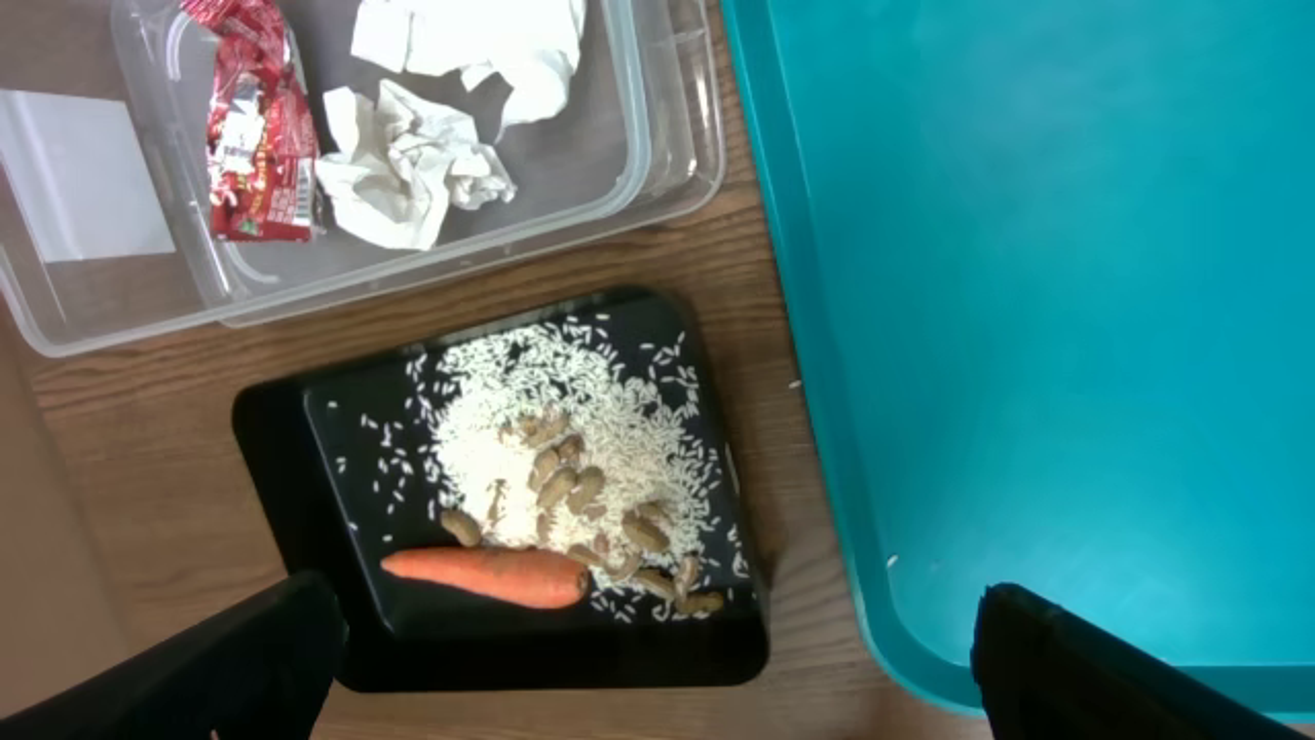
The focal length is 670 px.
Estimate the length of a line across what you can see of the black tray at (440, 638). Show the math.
Real size ≈ 19.5 cm
Edges: (455, 333), (543, 688)
Size in the image = √((543 - 455)² + (688 - 333)²) = 366 px
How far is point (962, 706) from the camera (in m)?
0.29
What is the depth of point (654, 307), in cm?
30.9
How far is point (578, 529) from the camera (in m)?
0.34
